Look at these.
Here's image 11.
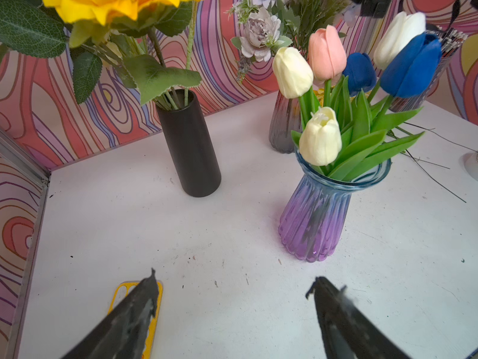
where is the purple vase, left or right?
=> right
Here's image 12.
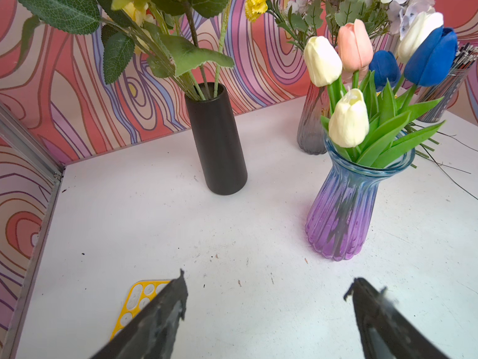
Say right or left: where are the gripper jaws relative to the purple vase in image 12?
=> left
